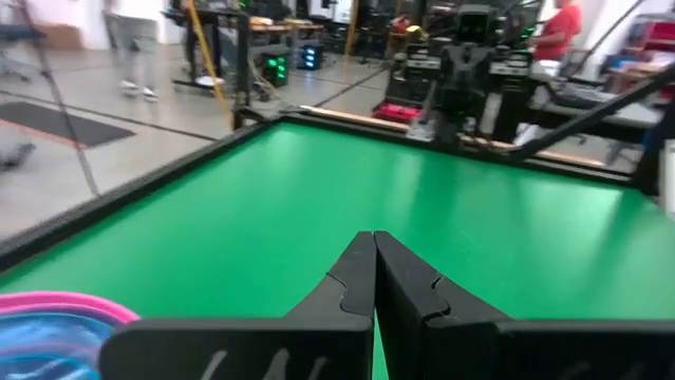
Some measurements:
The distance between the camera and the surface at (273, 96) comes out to 4116 mm.
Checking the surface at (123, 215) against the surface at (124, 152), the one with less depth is the surface at (123, 215).
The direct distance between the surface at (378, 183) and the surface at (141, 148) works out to 2729 mm.
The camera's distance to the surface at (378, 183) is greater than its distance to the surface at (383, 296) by 452 mm.
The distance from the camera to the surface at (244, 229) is 396 mm.
